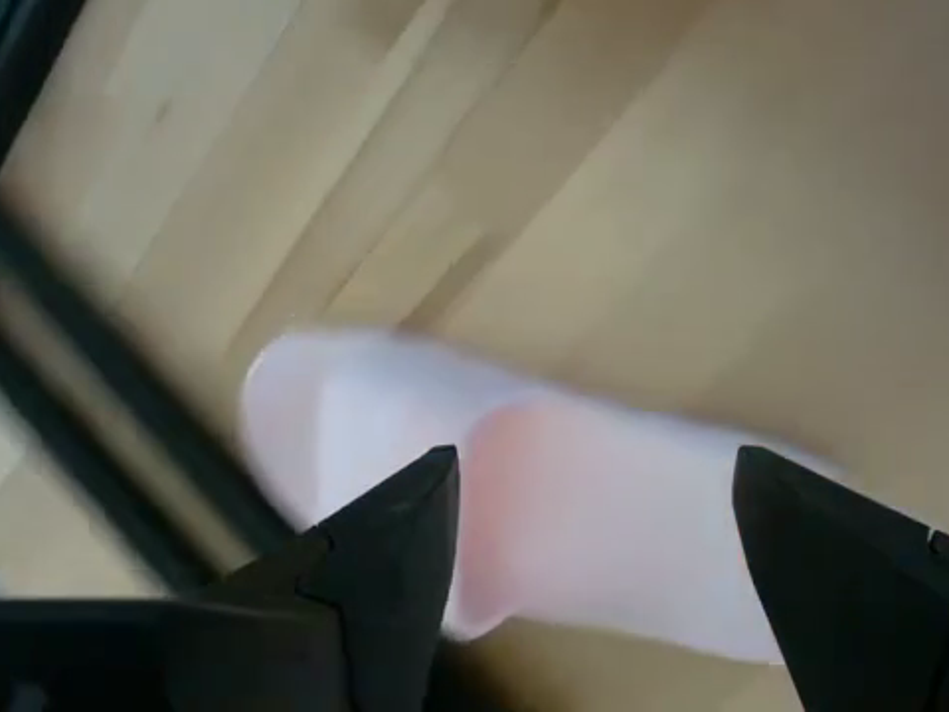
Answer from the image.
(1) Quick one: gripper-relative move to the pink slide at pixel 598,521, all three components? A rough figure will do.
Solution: Right: 19 millimetres, then down: 90 millimetres, then forward: 121 millimetres.
